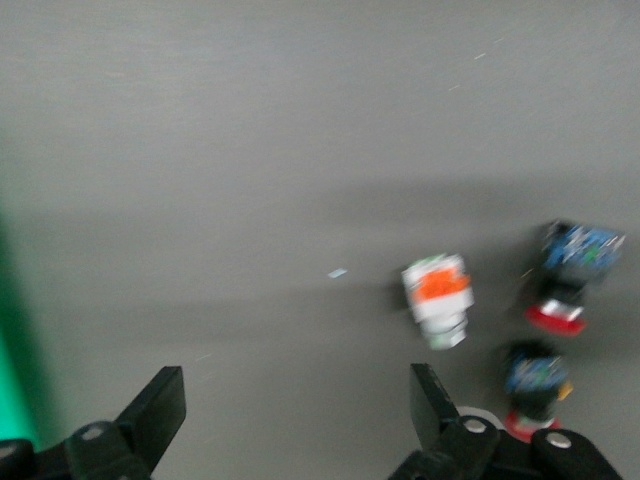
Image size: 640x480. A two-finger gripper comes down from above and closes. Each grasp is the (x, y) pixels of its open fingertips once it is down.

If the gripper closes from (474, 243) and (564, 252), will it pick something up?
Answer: No

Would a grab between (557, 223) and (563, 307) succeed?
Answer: No

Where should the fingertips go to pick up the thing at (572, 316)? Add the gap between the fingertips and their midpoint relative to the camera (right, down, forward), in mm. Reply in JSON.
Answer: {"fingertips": [[531, 323], [595, 218]], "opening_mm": 90, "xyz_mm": [179, 22, 288]}

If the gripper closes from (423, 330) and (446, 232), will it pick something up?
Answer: No

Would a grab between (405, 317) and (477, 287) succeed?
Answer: Yes

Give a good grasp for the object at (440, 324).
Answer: [[400, 313], [475, 293]]

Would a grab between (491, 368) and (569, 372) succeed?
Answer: Yes

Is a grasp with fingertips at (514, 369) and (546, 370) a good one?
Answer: No

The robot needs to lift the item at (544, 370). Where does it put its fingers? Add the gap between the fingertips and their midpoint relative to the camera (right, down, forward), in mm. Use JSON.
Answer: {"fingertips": [[488, 381], [566, 383]], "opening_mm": 65, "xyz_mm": [170, 114, 319]}

